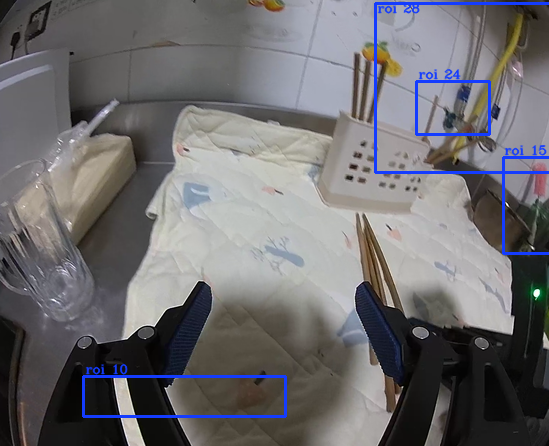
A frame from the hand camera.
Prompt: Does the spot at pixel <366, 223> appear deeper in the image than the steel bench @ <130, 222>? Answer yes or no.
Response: yes

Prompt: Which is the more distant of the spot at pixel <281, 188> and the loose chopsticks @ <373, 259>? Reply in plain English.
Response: The spot at pixel <281, 188>, it's more distant.

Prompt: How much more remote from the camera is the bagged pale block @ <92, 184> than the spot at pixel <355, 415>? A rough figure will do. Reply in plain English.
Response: Something like 4 in.

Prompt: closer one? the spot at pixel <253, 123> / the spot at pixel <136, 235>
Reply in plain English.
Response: The closer one is the spot at pixel <136, 235>.

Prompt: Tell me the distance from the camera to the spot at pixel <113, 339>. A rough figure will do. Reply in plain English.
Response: It's roughly 6 in from the lens.

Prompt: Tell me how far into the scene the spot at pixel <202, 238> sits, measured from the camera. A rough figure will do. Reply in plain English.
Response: The camera is 10 in from the spot at pixel <202, 238>.

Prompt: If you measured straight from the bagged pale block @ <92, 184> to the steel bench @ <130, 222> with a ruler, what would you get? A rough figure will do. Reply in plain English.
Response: Roughly 3 in in a straight line.

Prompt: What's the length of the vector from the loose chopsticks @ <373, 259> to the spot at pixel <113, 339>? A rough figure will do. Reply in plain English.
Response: I'd say 12 in.

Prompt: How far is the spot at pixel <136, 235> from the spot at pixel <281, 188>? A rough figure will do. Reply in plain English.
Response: I get 9 in.

